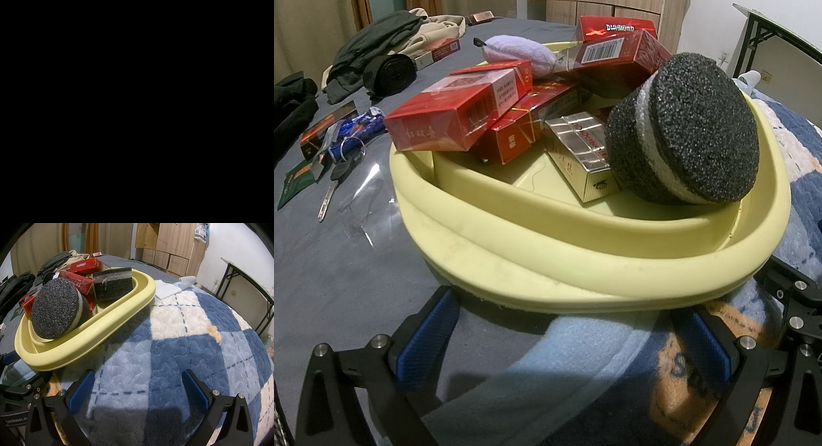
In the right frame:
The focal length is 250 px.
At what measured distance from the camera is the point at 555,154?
14.1 centimetres

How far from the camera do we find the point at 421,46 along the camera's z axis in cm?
28.4

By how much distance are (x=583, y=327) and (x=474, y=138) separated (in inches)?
3.62

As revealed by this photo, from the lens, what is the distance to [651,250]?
0.08 metres

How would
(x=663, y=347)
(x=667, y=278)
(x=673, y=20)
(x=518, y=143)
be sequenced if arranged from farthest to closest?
(x=673, y=20) > (x=518, y=143) > (x=663, y=347) > (x=667, y=278)

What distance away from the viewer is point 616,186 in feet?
0.42

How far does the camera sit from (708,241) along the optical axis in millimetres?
86

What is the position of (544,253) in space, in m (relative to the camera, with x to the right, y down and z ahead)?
(-0.001, 0.009, 0.075)

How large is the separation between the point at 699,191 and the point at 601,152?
0.06 metres

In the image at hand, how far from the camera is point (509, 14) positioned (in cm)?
146.3

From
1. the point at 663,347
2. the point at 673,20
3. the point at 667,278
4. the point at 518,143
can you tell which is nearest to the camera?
the point at 667,278

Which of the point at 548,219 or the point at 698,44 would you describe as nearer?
the point at 548,219

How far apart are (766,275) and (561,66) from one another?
180mm

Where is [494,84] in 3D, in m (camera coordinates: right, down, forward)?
(-0.028, -0.070, 0.110)

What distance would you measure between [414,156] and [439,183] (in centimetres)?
2.3

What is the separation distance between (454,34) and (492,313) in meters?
0.47

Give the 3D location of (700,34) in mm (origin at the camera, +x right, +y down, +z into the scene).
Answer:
(1097, -1389, 1163)

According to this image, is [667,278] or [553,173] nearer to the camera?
[667,278]

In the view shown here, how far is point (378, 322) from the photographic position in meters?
0.10

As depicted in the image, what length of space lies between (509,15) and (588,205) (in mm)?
2170

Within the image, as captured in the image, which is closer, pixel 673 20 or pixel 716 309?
pixel 716 309

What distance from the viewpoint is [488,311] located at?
103mm

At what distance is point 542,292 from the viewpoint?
0.07 meters
